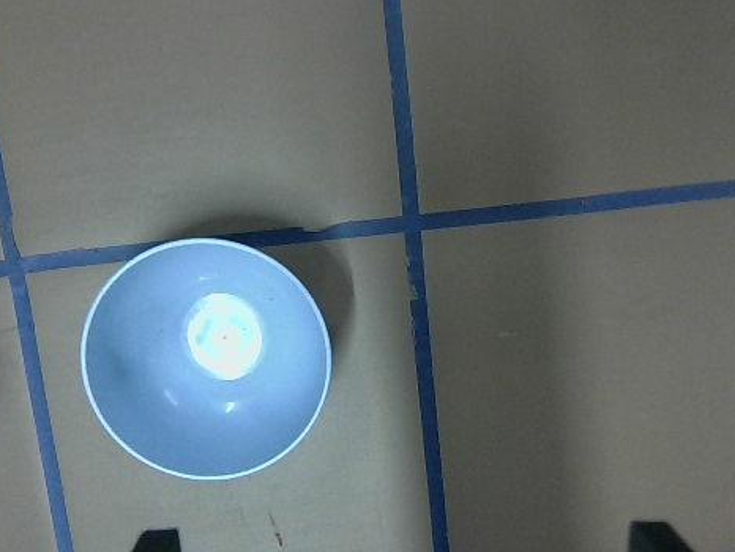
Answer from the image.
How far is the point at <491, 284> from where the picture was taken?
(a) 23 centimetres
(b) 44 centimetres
b

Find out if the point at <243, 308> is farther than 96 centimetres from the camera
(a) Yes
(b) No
b

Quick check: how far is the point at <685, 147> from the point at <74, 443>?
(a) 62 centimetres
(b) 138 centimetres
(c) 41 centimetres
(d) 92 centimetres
c

